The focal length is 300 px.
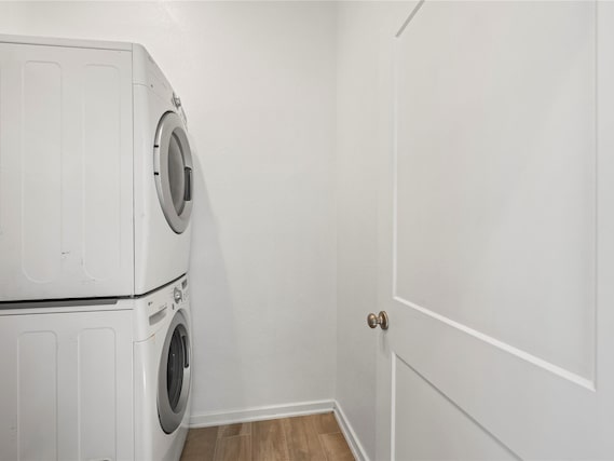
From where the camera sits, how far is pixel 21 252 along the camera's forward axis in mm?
969

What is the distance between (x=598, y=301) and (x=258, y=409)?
1.90 metres

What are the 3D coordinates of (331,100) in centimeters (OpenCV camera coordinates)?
(16, -86, 197)

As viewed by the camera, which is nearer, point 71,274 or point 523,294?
point 523,294

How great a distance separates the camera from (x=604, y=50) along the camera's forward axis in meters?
0.42

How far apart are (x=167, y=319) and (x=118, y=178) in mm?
612

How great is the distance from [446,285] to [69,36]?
7.60 feet

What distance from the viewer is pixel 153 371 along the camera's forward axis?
1.08 meters

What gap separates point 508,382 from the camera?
0.57 m

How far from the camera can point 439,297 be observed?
0.78 m

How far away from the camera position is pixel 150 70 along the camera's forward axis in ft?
3.61

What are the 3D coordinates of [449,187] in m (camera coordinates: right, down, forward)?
(0.35, -0.11, 0.74)

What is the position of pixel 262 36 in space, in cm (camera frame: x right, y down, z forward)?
(-29, -123, 186)

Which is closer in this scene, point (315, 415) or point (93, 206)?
point (93, 206)

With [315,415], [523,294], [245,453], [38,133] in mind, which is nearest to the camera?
[523,294]

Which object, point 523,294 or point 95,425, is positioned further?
point 95,425

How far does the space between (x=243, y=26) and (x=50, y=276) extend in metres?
1.74

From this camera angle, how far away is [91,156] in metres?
1.02

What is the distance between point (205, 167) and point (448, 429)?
1685 millimetres

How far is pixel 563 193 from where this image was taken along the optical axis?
1.60 ft

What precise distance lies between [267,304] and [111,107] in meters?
1.34

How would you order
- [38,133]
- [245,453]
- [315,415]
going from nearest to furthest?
[38,133]
[245,453]
[315,415]

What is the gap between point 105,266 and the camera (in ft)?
3.35
